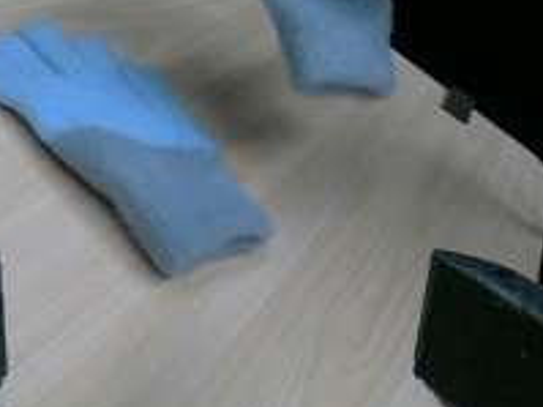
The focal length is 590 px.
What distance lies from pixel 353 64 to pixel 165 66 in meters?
0.104

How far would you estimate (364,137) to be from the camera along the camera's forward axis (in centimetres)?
35.4

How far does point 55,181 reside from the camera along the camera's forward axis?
0.667 feet

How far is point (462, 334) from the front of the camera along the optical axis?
0.095 metres

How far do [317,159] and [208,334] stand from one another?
140 mm

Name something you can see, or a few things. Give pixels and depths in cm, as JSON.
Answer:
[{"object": "glove", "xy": [129, 148], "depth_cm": 21.4}]

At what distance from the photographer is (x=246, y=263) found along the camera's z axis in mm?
229

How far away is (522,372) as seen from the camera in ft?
0.276

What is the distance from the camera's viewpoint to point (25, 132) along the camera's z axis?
212mm

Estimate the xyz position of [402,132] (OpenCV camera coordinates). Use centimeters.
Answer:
(7.7, -4.3, 38.7)

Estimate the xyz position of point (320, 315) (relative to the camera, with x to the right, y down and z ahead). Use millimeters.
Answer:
(18, 43, 230)

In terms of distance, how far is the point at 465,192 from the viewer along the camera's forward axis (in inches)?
14.67

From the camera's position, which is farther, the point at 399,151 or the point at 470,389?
the point at 399,151

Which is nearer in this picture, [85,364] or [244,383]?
[85,364]

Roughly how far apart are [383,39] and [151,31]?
0.126 meters

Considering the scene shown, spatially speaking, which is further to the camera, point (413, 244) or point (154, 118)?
point (413, 244)

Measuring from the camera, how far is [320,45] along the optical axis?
228mm
